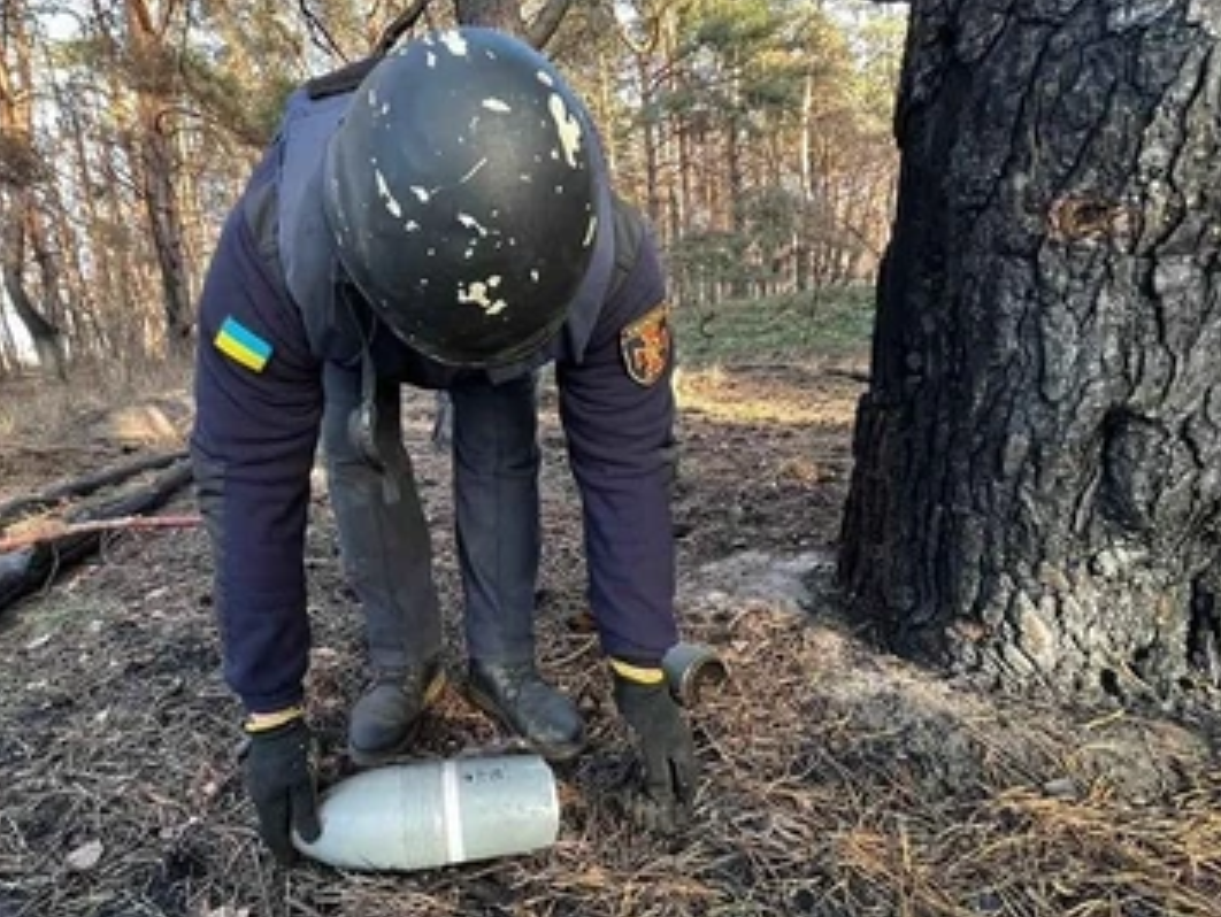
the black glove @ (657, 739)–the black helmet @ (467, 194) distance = 25.9 in
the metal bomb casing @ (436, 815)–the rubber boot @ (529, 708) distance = 8.9 in
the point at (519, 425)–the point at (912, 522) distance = 21.3 in
